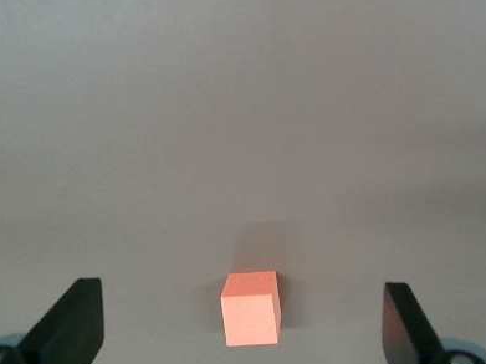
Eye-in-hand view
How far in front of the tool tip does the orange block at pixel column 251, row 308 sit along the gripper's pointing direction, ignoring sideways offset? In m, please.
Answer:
0.370
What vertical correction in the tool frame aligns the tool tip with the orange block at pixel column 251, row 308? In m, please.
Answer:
down 0.207
